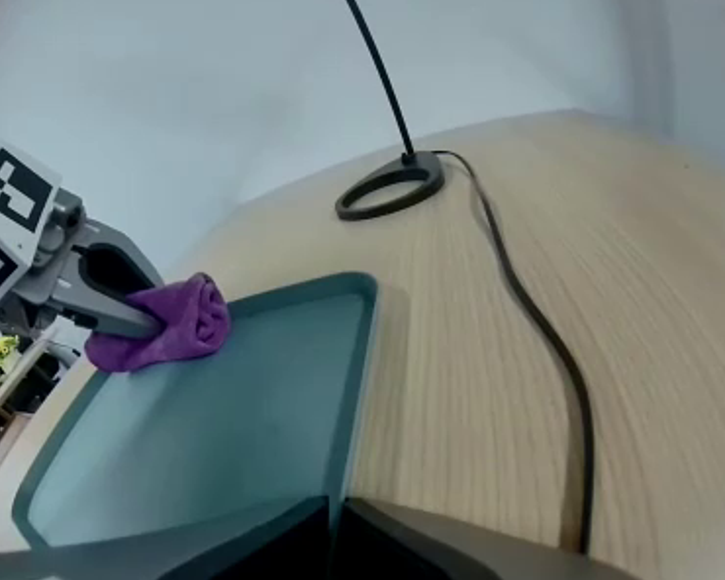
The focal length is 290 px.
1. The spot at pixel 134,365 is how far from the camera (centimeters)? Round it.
23
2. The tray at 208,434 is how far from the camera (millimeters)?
139
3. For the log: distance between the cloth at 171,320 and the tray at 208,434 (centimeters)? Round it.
12
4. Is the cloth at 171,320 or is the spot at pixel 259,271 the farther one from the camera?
spot at pixel 259,271
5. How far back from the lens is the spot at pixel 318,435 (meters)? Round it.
0.13
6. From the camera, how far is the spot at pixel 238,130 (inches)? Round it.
30
